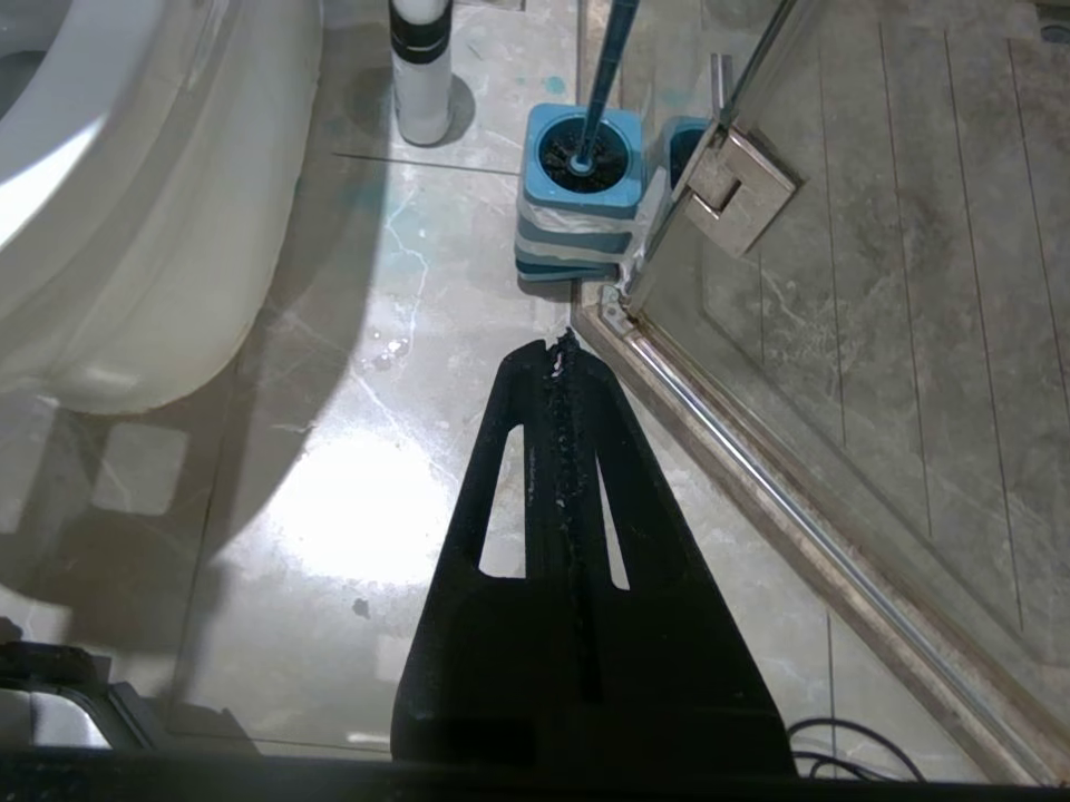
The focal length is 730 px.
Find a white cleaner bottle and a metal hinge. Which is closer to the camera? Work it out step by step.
White cleaner bottle: at (422, 67), depth: about 69.1 cm
Metal hinge: at (736, 184), depth: about 49.5 cm
Comparison: 49.5 < 69.1
Closer: metal hinge
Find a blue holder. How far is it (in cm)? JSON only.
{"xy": [580, 167], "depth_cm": 60.3}
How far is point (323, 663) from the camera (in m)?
0.63
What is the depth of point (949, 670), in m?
0.60
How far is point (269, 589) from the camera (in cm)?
64.5
